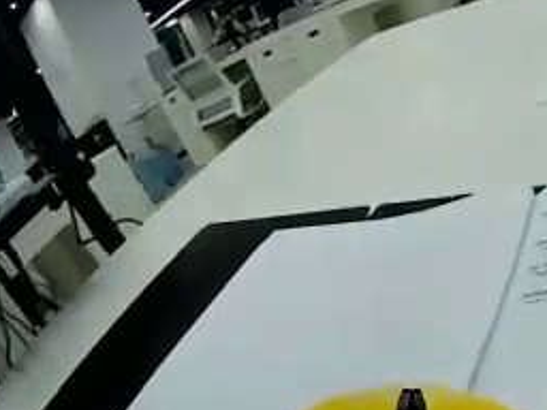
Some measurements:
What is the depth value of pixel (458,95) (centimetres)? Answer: 36.1
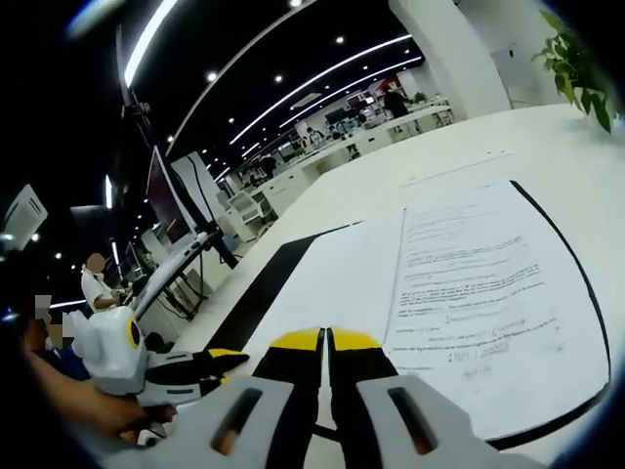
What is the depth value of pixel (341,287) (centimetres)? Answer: 23.6
